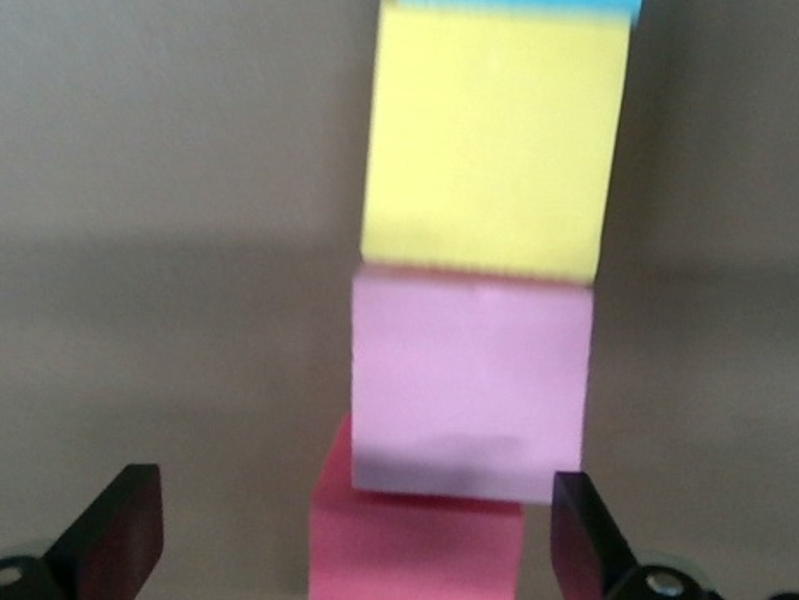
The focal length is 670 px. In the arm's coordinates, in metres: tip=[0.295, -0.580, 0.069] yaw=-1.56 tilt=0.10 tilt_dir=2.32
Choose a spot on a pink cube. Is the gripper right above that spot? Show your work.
Pink cube: pixel (468, 364)
Spot straight below the gripper: (363, 484)
Offset right in the picture: about 0.028 m
Offset up in the picture: about 0.034 m
Picture right, in the arm's axes = (cos(yaw), sin(yaw)) = (cos(-1.56), sin(-1.56)) = (0.011, -1.000)
Picture up, in the arm's axes = (-sin(yaw), cos(yaw)) = (1.000, 0.011)
Move = offset right * picture right + offset up * picture up = 0.028 * (0.011, -1.000) + 0.034 * (1.000, 0.011) = (0.034, -0.028) m
Target = tip + move = (0.295, -0.580) + (0.034, -0.028) = (0.329, -0.608) m
Length of the move = sqrt(0.034^2 + (-0.028)^2) = 0.044 m
Lined up (within 0.02 m)? 0.044 >= 0.02, so no
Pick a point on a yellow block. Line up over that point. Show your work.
Yellow block: pixel (494, 112)
Spot straight below the gripper: (363, 484)
Offset right in the picture: about 0.035 m
Offset up in the picture: about 0.095 m
Picture right, in the arm's axes = (cos(yaw), sin(yaw)) = (cos(-1.56), sin(-1.56)) = (0.011, -1.000)
Picture up, in the arm's axes = (-sin(yaw), cos(yaw)) = (1.000, 0.011)
Move = offset right * picture right + offset up * picture up = 0.035 * (0.011, -1.000) + 0.095 * (1.000, 0.011) = (0.095, -0.034) m
Target = tip + move = (0.295, -0.580) + (0.095, -0.034) = (0.390, -0.614) m
Length of the move = sqrt(0.095^2 + (-0.034)^2) = 0.101 m
Lined up to begin with (within 0.02 m)? 0.101 >= 0.02, so no
